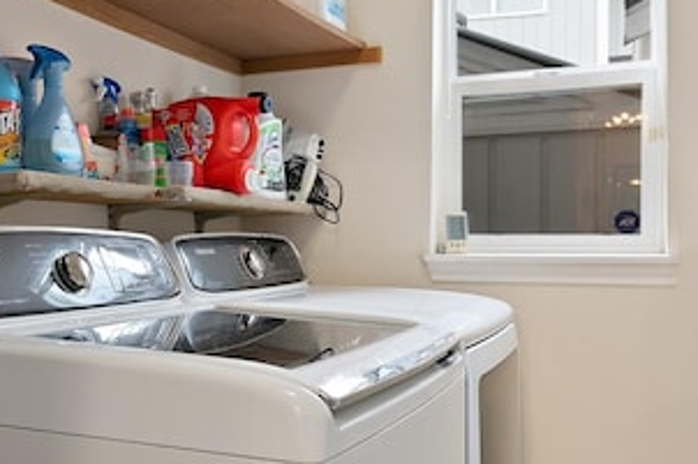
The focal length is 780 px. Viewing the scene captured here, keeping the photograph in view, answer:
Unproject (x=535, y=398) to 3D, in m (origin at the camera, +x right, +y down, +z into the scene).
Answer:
(0.50, 0.46, 2.25)

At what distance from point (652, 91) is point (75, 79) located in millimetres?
1529

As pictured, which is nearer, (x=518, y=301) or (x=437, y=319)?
(x=437, y=319)

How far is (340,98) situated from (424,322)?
1272 millimetres

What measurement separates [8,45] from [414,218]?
1.26 m

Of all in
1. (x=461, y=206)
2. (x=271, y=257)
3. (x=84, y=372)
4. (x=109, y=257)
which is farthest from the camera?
(x=461, y=206)

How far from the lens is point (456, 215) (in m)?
2.40

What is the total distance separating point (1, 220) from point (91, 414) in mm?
800

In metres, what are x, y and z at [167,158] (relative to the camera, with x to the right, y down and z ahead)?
(-0.44, -0.18, 1.85)

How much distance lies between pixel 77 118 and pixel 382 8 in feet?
3.51

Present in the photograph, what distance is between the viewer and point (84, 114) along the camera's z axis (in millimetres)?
1763

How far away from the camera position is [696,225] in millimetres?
2140

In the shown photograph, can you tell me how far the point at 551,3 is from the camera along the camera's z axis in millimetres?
2436

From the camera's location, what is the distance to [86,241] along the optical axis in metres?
1.33

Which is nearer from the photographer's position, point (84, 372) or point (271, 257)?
point (84, 372)

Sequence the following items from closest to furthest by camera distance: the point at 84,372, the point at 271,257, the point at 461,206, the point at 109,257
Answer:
the point at 84,372, the point at 109,257, the point at 271,257, the point at 461,206

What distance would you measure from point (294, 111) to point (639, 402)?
1.29m

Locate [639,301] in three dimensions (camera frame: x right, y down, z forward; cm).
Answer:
(74, 18, 219)

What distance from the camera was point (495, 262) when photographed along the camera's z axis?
226 centimetres

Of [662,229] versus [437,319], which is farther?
[662,229]

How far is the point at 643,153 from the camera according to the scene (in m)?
2.29

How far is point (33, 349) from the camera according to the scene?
889mm

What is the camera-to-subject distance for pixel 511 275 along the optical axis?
7.44 ft
